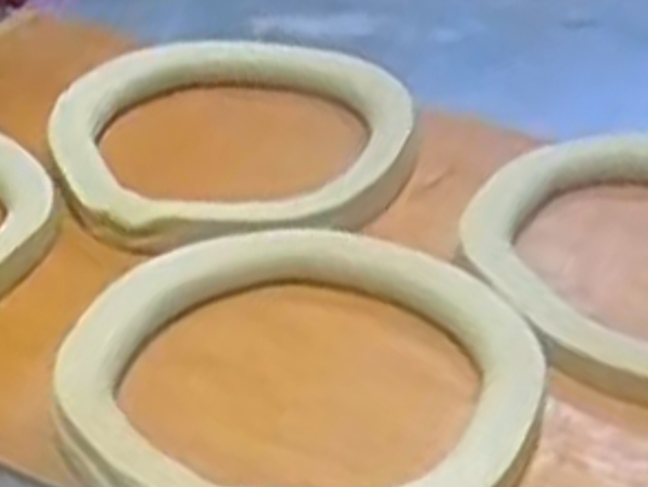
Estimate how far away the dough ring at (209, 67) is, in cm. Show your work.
Opposite edges: (50, 156), (416, 118)
True size ≈ 22.8 cm
Size in the image = sqrt((416 - 50)^2 + (156 - 118)^2) = 368 px
Focal length ≈ 1400 px
Depth = focal length * true size / size in the image = 1400 * 22.8 / 368 = 86.7 cm
